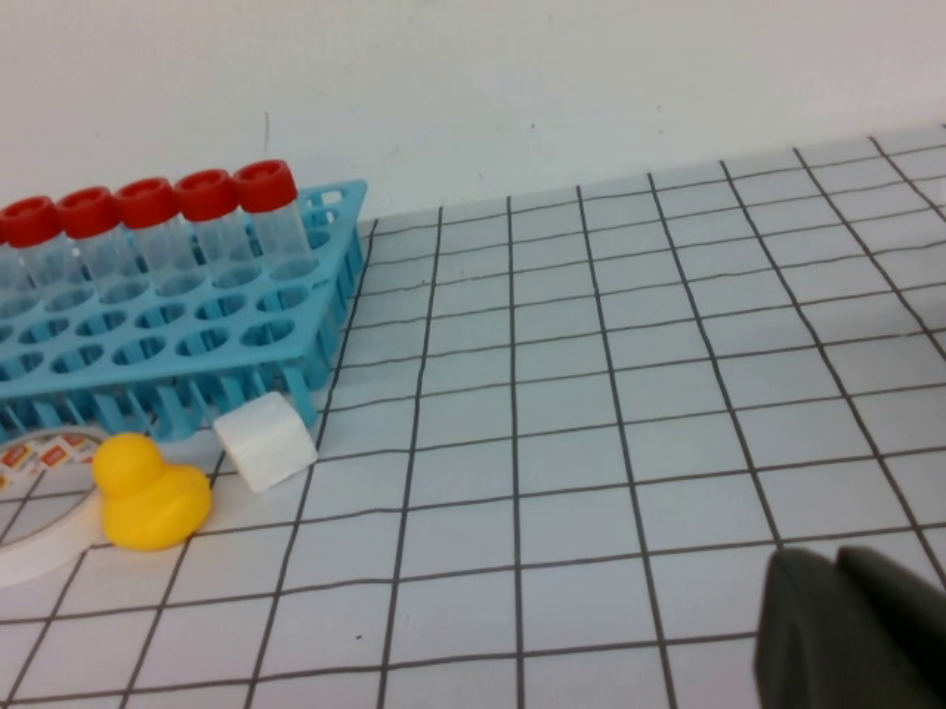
Q1. Judging by the image, how wide do you think the red cap at pixel (263, 183) is?
A1. about 2.3 cm

Q2. Report the depth value at the red cap at pixel (263, 183).
A2. about 37.1 cm

Q3. How far away from the viewer does the blue rack sit?
A3. about 35.5 cm

